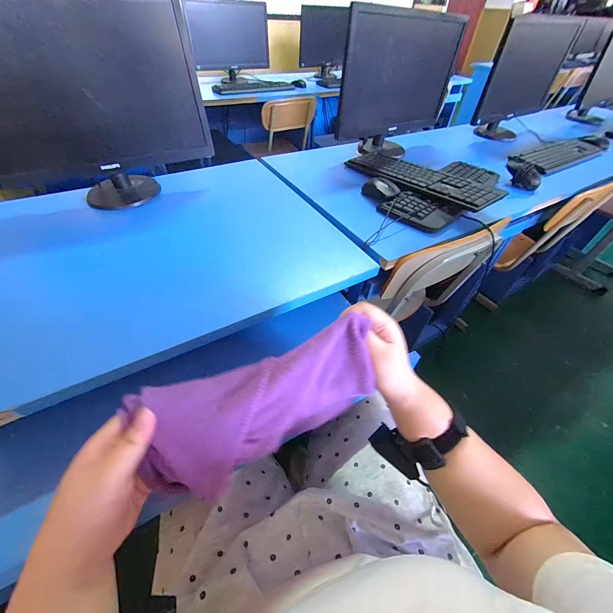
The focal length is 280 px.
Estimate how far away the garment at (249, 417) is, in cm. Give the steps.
Endpoints: (138, 467), (374, 381)
Real span ~ 24.9 cm
Apparent span = sqrt((374 - 138)**2 + (467 - 381)**2) = 251 px
Distance = focal length * real span / apparent span = 280 * 24.9 / 251 = 27.8 cm
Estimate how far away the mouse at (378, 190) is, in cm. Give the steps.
Endpoints: (364, 182), (397, 196)
Real span ~ 8.9 cm
Apparent span = sqrt((397 - 364)**2 + (196 - 182)**2) = 36 px
Distance = focal length * real span / apparent span = 280 * 8.9 / 36 = 69.2 cm
